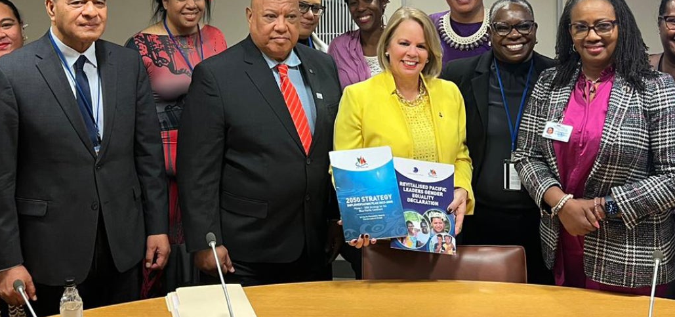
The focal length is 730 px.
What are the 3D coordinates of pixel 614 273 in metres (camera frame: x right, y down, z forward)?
(0.93, 0.39, 2.54)

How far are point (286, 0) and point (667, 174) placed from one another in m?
1.45

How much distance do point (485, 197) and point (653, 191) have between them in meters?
0.69

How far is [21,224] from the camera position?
248 cm

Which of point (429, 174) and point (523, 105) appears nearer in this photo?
point (429, 174)

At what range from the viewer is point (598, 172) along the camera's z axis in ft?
8.35

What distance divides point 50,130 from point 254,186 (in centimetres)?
75

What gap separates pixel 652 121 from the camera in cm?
250

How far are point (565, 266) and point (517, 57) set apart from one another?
2.79 ft

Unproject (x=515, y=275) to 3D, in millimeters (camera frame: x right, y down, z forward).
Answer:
(598, 395, 2513)

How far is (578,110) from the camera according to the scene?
260 cm

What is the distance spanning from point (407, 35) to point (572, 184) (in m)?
0.78

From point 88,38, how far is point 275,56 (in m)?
0.69

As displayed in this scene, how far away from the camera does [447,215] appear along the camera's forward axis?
247 cm

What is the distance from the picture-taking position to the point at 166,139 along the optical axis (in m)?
3.22

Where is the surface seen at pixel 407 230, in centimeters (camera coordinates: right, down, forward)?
(22, 23, 241)

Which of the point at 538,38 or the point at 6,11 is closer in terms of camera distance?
the point at 6,11

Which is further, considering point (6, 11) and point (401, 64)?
point (6, 11)

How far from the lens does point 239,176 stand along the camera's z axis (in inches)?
107

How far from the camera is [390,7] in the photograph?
518cm

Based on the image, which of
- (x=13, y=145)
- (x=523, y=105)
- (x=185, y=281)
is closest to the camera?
(x=13, y=145)

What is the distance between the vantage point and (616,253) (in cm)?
254

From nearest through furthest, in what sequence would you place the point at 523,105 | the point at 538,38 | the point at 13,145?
1. the point at 13,145
2. the point at 523,105
3. the point at 538,38
